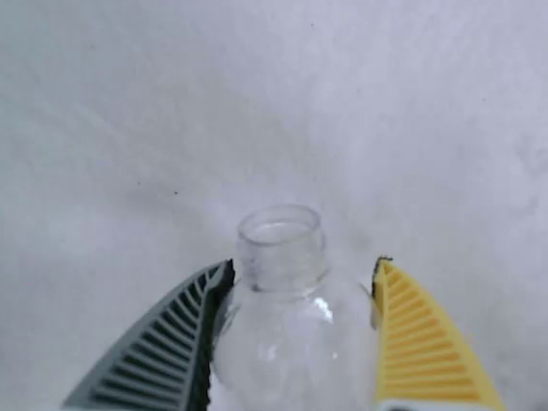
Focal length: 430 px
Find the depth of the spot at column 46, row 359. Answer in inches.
6.1 inches
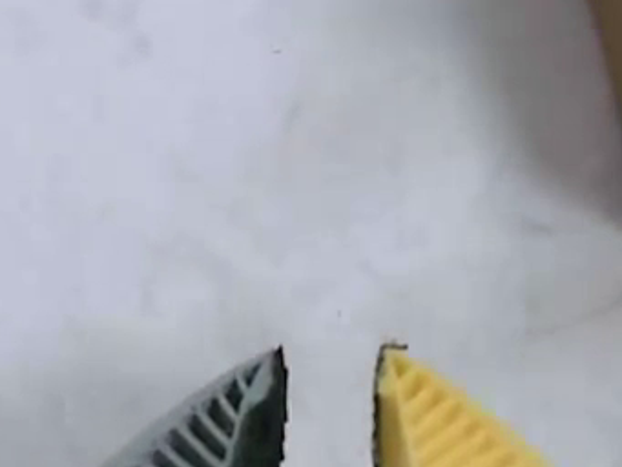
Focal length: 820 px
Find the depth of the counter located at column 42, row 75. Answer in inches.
8.9 inches
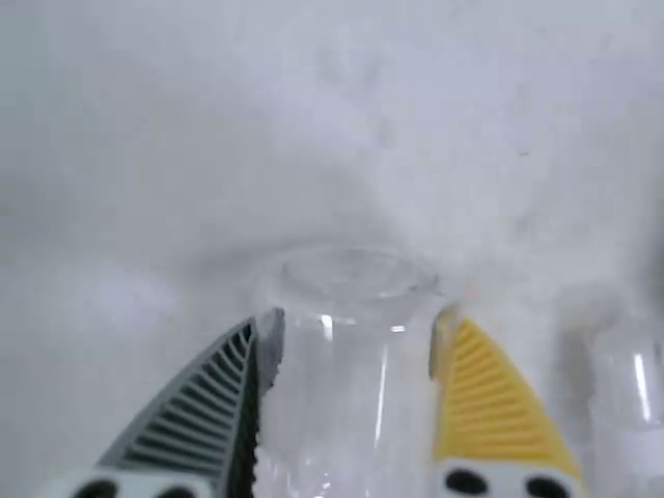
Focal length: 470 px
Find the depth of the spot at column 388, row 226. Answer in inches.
5.1 inches
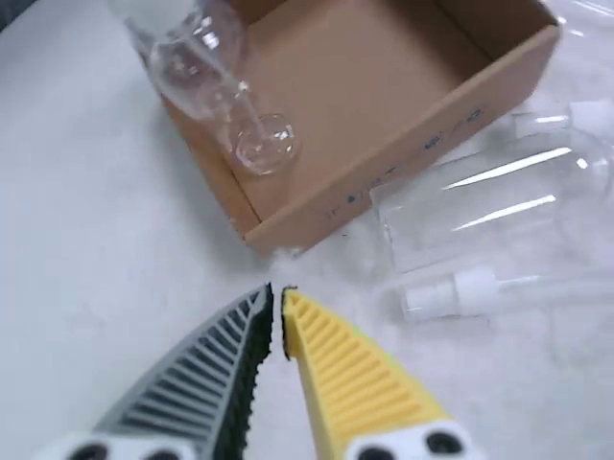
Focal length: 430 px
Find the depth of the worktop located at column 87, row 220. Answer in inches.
12.2 inches
